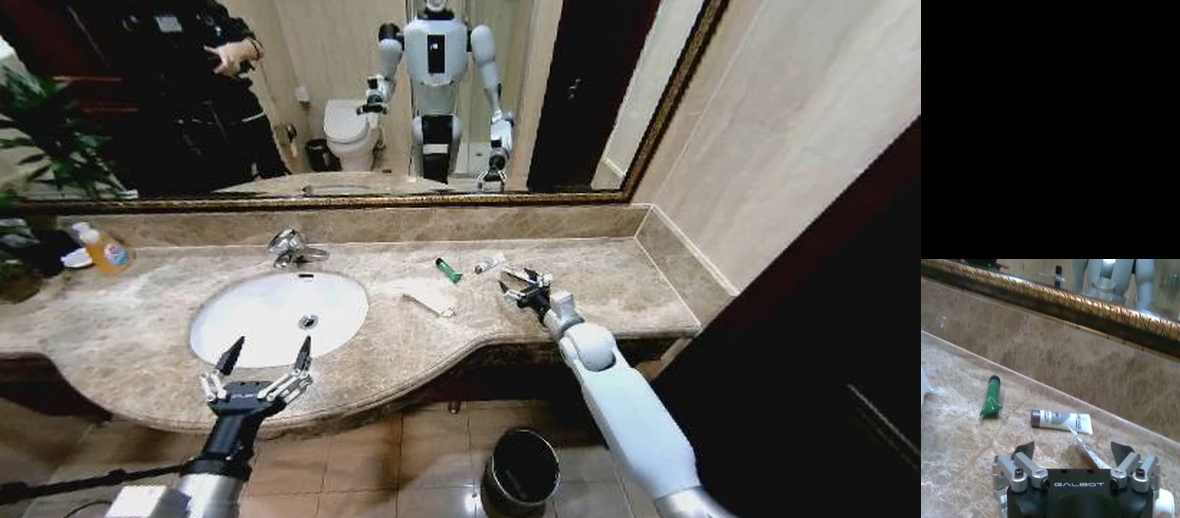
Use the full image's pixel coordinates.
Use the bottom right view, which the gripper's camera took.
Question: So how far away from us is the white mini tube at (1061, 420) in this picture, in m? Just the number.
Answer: 0.320

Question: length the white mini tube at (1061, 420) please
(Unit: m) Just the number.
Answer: 0.116

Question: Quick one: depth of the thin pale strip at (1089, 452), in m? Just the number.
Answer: 0.281

